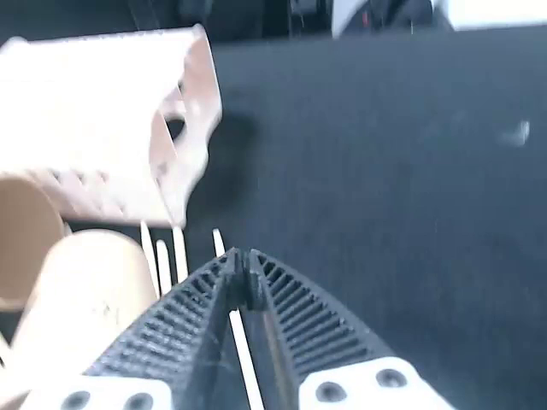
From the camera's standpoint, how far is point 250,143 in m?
0.302

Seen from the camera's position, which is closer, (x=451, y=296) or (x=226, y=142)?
(x=451, y=296)

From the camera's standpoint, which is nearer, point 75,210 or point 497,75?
point 75,210

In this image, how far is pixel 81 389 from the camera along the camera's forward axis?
7.4 cm

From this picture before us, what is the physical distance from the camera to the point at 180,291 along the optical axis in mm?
102

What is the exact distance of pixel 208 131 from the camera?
31.5 cm

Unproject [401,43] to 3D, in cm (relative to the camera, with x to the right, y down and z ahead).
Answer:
(12.5, -14.7, 36.9)

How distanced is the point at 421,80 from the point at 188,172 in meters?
0.210

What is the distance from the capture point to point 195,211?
26.3 cm

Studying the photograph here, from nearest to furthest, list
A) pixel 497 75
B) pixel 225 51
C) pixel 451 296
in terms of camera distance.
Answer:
pixel 451 296 < pixel 497 75 < pixel 225 51

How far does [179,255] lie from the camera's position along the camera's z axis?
240mm

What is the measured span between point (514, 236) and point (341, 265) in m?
0.102

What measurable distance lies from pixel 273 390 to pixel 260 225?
0.098 metres

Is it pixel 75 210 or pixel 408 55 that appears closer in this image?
pixel 75 210

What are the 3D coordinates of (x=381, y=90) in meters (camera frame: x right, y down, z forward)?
(0.095, -0.091, 0.327)

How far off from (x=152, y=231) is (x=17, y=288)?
0.268 feet

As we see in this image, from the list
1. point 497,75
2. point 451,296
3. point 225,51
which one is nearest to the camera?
point 451,296

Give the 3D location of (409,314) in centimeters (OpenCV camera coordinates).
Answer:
(7.4, 6.1, 20.5)

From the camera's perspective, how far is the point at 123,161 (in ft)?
0.753

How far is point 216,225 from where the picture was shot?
25.5 centimetres

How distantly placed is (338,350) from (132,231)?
0.663 ft

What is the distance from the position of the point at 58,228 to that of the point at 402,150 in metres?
0.237

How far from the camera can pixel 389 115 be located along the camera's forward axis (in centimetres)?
30.6
